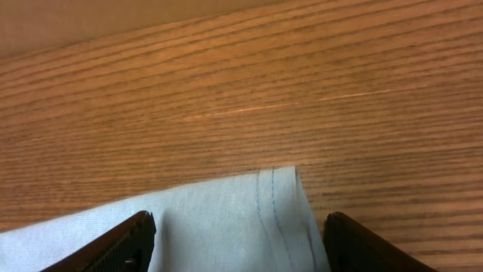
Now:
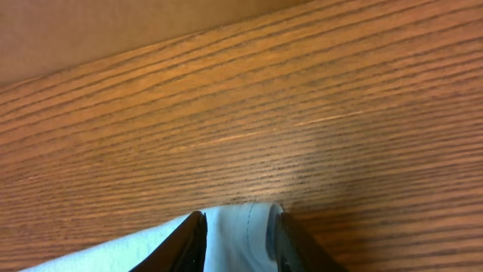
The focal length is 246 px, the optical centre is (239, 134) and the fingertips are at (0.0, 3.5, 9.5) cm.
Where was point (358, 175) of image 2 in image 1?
[386, 151]
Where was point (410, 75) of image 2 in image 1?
[440, 58]
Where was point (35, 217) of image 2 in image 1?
[32, 179]
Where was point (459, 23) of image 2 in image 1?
out of view
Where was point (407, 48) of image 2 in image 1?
[436, 34]
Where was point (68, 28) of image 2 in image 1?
out of view
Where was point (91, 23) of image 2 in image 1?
out of view
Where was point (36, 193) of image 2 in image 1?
[37, 155]
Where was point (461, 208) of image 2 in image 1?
out of view
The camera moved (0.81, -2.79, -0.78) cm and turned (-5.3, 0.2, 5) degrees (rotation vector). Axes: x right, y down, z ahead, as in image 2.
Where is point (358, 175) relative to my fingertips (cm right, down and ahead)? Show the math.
In image 1: (386, 151)
Lens distortion: small
Corrected for the turn = (386, 151) rotated by (5.3, -0.2, -5) degrees = (385, 115)
Parallax in y = 115 − 175 = -60 px
Pixels from centre = 115 − 134 = -19 px
Depth = (focal length × move down − pixels from centre × move ahead) ÷ parallax = (246 × (-2.79) − (-19) × (-0.78)) ÷ (-60) = (-686.34 − 14.82) ÷ (-60) = -701.16 ÷ (-60) = 11.7 cm
Right of the camera = (x − centre x) × depth ÷ focal length = (358 − 239) × 11.7 ÷ 246 = 5.7 cm
Down from the camera = (y − centre y) × depth ÷ focal length = (175 − 134) × 11.7 ÷ 246 = 1.9 cm
From the fingertips = (right, down, depth) − fingertips = (5.7, 1.9, 11.7) − (0.0, 3.5, 9.5) = (5.7, -1.6, 2.2) cm
Between the fingers? no
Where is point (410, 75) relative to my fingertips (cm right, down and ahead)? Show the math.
In image 1: (440, 58)
Lens distortion: small
Corrected for the turn = (440, 58) rotated by (5.3, -0.2, -5) degrees = (437, 14)
Parallax in y = 14 − 75 = -61 px
Pixels from centre = 14 − 134 = -120 px
Depth = (focal length × move down − pixels from centre × move ahead) ÷ parallax = (246 × (-2.79) − (-120) × (-0.78)) ÷ (-61) = (-686.34 − 93.6) ÷ (-61) = -779.94 ÷ (-61) = 12.8 cm
Right of the camera = (x − centre x) × depth ÷ focal length = (410 − 239) × 12.8 ÷ 246 = 8.9 cm
Down from the camera = (y − centre y) × depth ÷ focal length = (75 − 134) × 12.8 ÷ 246 = -3.1 cm
From the fingertips = (right, down, depth) − fingertips = (8.9, -3.1, 12.8) − (0.0, 3.5, 9.5) = (8.9, -6.6, 3.3) cm
Between the fingers? no
